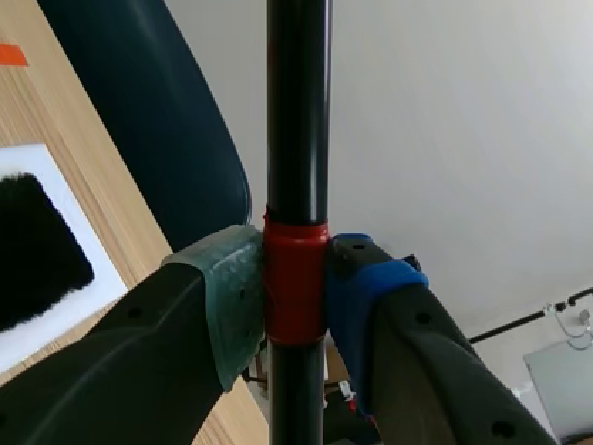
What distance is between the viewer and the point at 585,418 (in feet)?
6.871

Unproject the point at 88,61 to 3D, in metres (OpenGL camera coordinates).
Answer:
(-0.223, 0.173, -0.624)

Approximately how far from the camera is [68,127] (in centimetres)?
52.5

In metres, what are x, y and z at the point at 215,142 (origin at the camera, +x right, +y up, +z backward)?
(-0.091, 0.091, -0.648)

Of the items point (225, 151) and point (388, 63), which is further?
point (388, 63)

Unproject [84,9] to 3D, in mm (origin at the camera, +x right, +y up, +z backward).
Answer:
(-225, 228, -618)

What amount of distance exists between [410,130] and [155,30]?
1.004 m

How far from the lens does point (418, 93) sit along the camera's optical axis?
1.425 m

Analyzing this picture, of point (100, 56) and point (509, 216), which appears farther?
point (509, 216)

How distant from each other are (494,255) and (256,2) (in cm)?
123.5

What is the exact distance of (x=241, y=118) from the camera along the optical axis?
1455 mm

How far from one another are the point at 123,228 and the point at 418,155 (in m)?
1.183

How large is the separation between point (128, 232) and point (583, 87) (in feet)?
4.379

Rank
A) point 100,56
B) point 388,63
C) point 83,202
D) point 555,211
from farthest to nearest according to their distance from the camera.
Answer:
point 555,211 > point 388,63 > point 100,56 > point 83,202

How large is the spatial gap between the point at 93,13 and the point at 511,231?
1.591m

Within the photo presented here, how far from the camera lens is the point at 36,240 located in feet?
1.100

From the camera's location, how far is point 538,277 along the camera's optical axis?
6.844 feet

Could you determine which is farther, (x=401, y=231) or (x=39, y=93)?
(x=401, y=231)

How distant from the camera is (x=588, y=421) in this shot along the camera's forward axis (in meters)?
2.091

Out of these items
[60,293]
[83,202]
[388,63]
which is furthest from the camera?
[388,63]

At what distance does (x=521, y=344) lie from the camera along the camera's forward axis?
7.051 ft

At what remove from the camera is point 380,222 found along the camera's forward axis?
5.872 ft

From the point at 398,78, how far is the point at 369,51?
0.113 m
